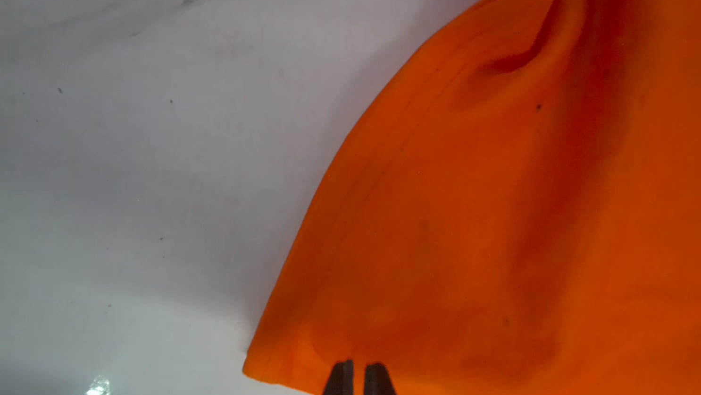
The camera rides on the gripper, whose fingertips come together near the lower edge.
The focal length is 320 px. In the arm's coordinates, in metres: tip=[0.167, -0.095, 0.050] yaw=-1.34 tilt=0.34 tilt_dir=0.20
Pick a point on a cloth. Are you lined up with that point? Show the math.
Cloth: pixel (560, 241)
Spot straight below the gripper: (362, 326)
Offset right in the picture ≈ 0.063 m
Offset up in the picture ≈ 0.038 m
Picture right, in the arm's axes = (cos(yaw), sin(yaw)) = (cos(-1.34), sin(-1.34)) = (0.229, -0.973)
Picture up, in the arm's axes = (-sin(yaw), cos(yaw)) = (0.973, 0.229)
Move = offset right × picture right + offset up × picture up = 0.063 × (0.229, -0.973) + 0.038 × (0.973, 0.229) = (0.051, -0.053) m
New position = tip + move = (0.167, -0.095) + (0.051, -0.053) = (0.218, -0.148) m
Length of the move = √(0.051² + (-0.053)²) = 0.074 m
Lined up (within 0.02 m)? 0.074 ≥ 0.02, so no
